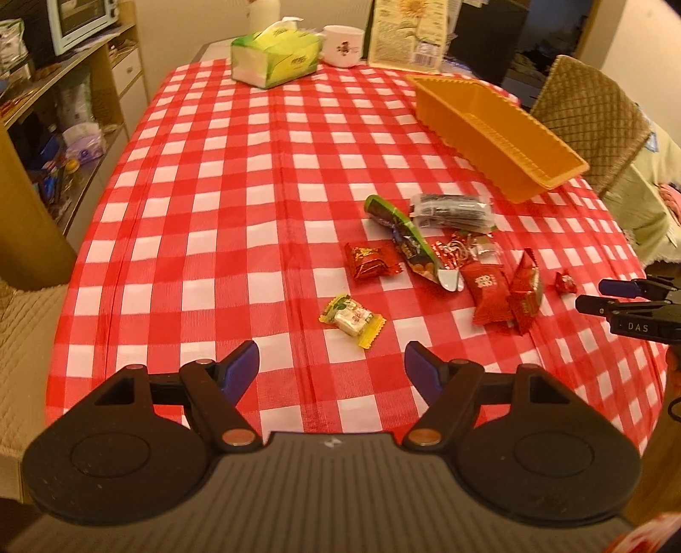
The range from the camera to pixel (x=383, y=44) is 0.572 m.
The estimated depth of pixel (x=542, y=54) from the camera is 2.541 m.
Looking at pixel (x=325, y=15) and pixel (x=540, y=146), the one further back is pixel (x=325, y=15).
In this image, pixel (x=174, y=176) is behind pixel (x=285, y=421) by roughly 0.127 m.
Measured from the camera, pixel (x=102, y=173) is 0.820 m away.
